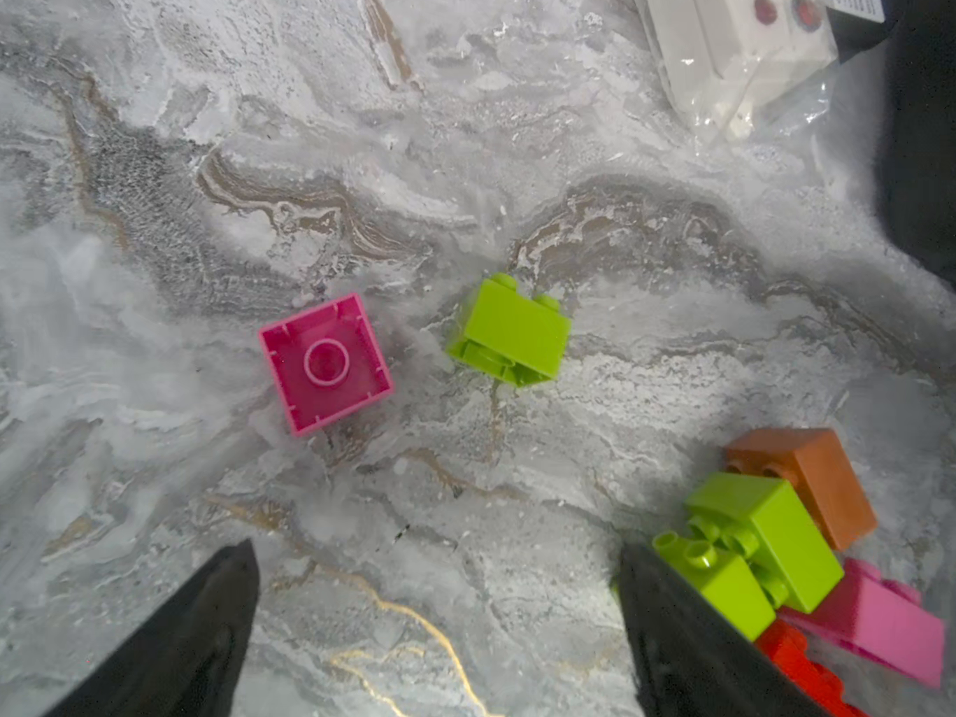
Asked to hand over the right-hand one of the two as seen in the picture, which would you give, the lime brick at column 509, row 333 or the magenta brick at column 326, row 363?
The lime brick.
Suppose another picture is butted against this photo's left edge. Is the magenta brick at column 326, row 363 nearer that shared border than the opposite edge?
Yes.
